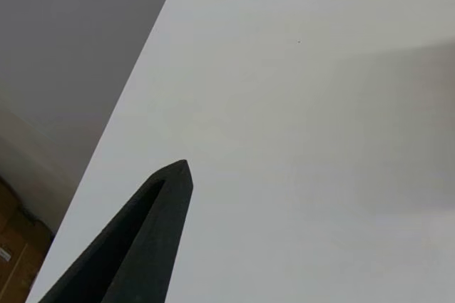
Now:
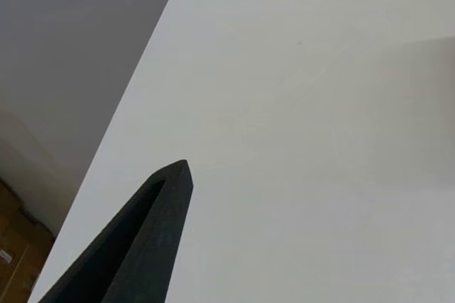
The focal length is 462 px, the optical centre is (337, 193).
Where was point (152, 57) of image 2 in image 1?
[152, 54]
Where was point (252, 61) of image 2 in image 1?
[252, 59]
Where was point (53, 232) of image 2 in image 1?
[52, 231]
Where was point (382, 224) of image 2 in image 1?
[385, 225]
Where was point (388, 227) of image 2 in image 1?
[391, 228]
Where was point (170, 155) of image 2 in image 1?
[168, 155]
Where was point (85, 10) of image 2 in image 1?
[84, 6]
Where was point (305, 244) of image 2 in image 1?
[307, 246]
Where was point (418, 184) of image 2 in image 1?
[422, 184]
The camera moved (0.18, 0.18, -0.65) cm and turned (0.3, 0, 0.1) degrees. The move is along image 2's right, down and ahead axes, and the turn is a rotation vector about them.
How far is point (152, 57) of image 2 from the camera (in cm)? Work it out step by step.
Same point in image 1: (152, 54)
Lens distortion: small
Corrected for the turn = (152, 54) rotated by (-0.3, 0, -0.1) degrees = (152, 57)
Shift in x = 152 - 152 = 0 px, too small to triangulate
Depth ≈ 53.3 cm
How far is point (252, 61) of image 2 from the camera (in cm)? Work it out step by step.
Same point in image 1: (252, 59)
Lens distortion: small
Corrected for the turn = (252, 59) rotated by (-0.3, 0, -0.1) degrees = (252, 62)
Shift in y = 62 - 61 = 1 px, too small to triangulate
Depth ≈ 50.0 cm
